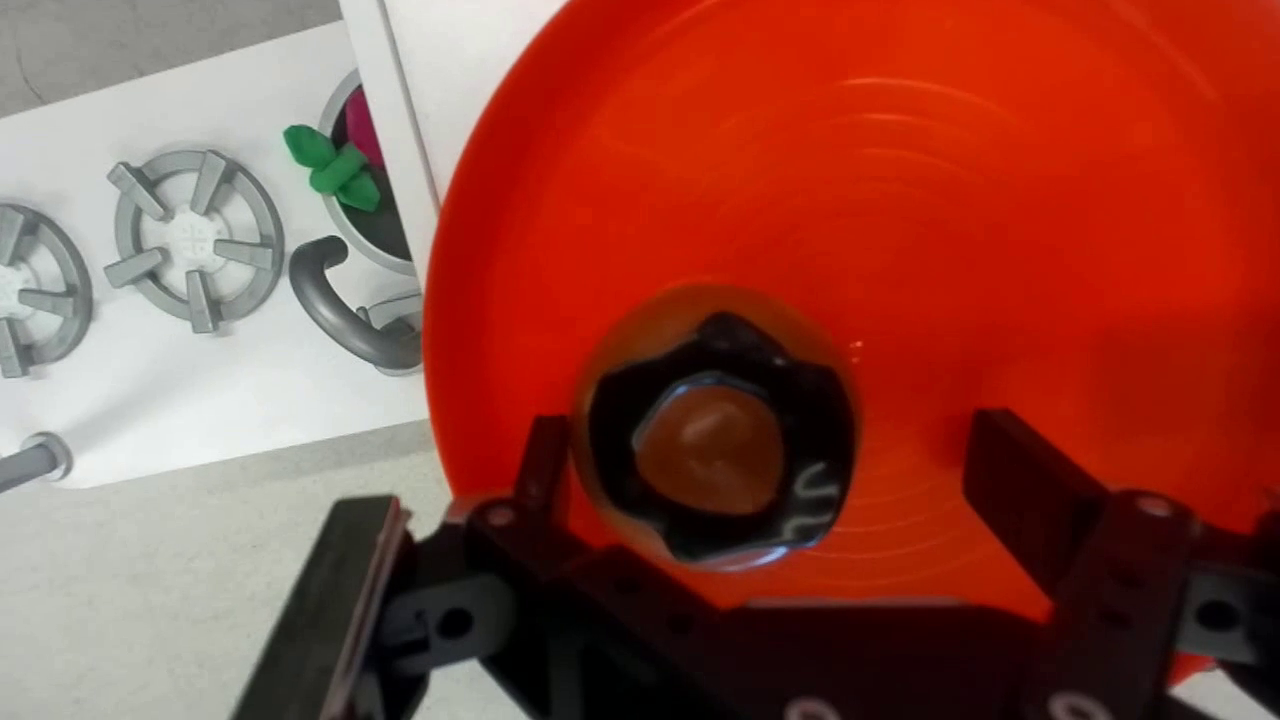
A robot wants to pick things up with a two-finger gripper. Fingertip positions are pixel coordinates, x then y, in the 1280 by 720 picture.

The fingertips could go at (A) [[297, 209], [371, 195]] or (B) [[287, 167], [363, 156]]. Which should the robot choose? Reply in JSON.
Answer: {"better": "B", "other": "slips"}

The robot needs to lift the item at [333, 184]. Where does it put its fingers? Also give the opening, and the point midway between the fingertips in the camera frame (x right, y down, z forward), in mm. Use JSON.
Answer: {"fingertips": [[282, 163], [363, 156]], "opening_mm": 62, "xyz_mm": [-232, -147, 540]}

